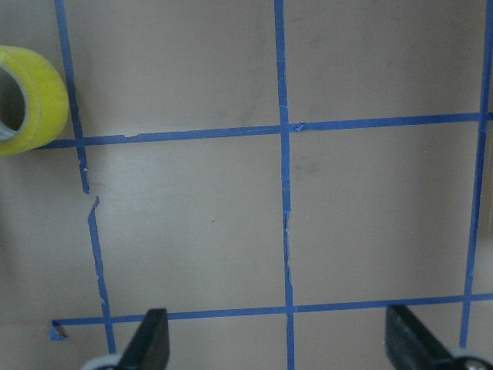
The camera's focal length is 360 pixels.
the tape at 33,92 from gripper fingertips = 31.8 cm
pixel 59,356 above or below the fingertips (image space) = below
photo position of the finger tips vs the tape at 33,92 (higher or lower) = lower
